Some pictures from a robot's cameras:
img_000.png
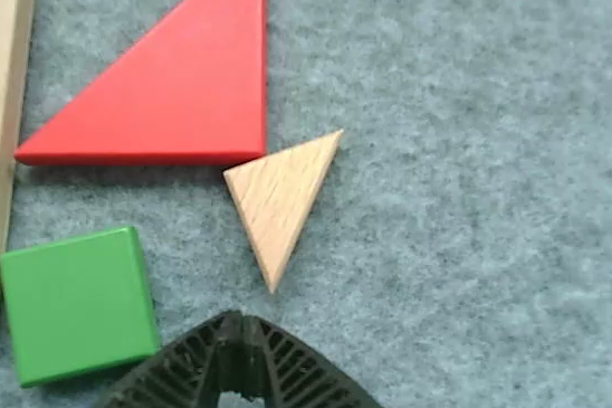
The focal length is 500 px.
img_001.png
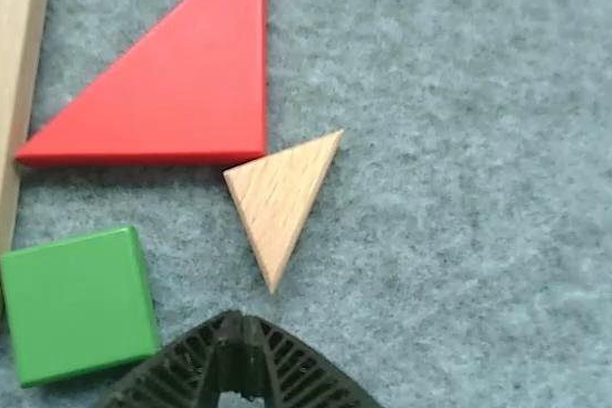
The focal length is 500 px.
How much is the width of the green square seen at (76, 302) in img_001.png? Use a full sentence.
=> Side to side, the width of the green square seen at (76, 302) in img_001.png is about 36mm.
